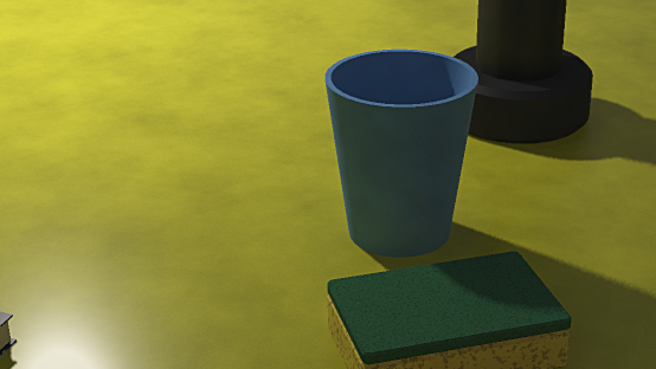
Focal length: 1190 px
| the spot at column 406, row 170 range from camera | 0.578 m |
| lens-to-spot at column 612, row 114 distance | 0.764 m |
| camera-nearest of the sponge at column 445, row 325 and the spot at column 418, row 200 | the sponge at column 445, row 325 |
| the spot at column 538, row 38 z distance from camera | 0.712 m |
